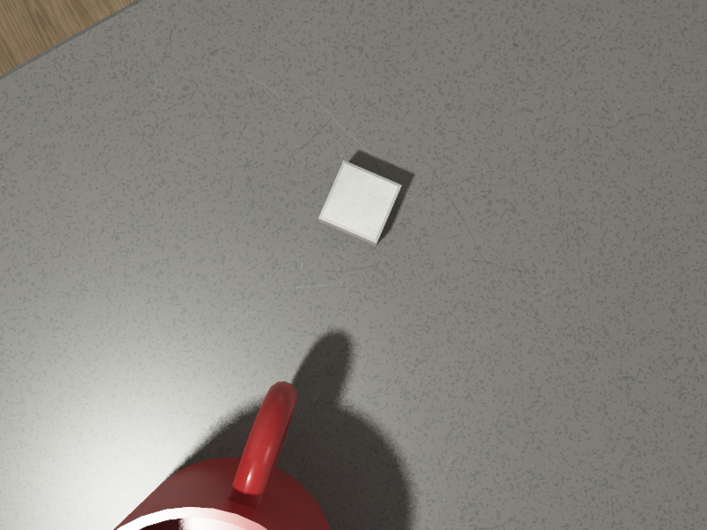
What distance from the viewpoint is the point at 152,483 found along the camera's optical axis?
460 mm

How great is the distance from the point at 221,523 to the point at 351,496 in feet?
0.165

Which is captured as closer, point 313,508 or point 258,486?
point 258,486

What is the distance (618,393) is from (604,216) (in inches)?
2.68

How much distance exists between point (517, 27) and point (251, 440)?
19.9 centimetres

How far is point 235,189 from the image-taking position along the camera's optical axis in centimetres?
46.3

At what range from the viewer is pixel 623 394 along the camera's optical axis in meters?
0.461

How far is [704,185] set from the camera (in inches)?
18.24

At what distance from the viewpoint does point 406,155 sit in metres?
0.464

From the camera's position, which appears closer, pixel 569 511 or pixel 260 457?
pixel 260 457

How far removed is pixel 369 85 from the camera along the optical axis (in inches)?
18.28

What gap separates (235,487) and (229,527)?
9.6cm

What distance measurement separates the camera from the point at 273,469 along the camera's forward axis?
0.432 metres

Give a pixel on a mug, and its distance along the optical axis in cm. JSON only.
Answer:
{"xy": [243, 501], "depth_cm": 36.5}

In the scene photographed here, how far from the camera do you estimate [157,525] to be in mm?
456

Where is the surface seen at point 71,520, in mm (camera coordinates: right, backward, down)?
(-108, -460, 98)

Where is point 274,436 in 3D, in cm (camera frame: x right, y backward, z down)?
(-2.4, -36.9, 5.3)

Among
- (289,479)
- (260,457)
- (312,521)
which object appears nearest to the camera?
(260,457)
